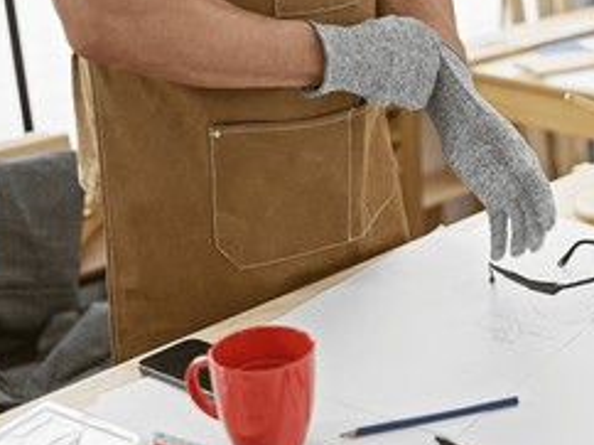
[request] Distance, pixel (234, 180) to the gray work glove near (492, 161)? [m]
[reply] 0.26
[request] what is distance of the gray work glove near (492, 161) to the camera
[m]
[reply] 1.64
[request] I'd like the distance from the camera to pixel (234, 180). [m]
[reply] 1.68
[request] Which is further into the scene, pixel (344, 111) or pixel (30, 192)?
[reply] pixel (30, 192)
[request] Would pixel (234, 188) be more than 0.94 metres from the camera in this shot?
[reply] yes
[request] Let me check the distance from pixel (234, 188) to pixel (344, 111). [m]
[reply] 0.14
